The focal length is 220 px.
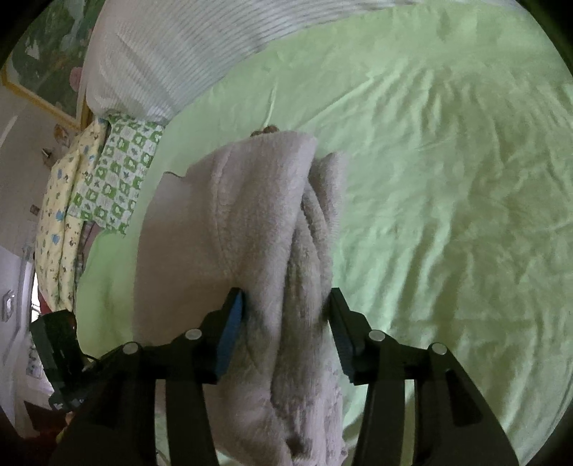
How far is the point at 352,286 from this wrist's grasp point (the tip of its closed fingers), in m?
0.045

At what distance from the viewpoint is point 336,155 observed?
0.513 feet

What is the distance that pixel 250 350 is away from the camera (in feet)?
0.331

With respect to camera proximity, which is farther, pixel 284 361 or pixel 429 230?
pixel 429 230

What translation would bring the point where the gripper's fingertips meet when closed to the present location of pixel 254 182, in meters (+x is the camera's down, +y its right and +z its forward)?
(-0.071, -0.021, 0.007)

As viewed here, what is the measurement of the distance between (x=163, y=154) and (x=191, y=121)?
11.4cm

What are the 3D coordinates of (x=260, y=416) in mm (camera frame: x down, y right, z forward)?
(92, -13, 85)

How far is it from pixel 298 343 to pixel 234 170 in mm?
121

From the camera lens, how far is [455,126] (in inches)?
4.72

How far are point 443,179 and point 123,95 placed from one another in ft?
2.006

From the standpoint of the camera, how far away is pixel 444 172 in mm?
123

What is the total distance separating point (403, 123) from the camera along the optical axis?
0.489 feet

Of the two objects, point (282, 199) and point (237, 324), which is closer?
point (237, 324)

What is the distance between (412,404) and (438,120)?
207 millimetres

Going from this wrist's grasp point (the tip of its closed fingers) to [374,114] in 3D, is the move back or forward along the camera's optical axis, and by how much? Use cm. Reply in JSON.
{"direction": "forward", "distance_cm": 3.6}

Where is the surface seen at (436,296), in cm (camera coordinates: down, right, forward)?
(3.5, 9.0, 10.7)

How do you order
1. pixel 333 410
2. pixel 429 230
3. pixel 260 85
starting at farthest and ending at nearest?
pixel 260 85, pixel 429 230, pixel 333 410

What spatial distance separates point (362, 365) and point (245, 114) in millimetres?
301

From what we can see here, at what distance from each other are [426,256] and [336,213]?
0.215 feet

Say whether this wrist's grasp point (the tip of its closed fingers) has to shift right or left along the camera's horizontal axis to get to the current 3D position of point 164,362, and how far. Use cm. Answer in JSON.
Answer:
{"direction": "left", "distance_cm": 4.8}

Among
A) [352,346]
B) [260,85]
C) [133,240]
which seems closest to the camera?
[352,346]

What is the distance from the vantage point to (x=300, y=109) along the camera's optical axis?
212 mm

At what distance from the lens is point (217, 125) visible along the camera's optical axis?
30.0 centimetres

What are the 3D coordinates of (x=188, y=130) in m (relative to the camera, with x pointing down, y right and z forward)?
(-0.205, -0.186, 0.361)

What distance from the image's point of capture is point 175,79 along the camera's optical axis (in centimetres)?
31.4

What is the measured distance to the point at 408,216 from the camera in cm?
13.2

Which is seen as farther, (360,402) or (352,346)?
(360,402)
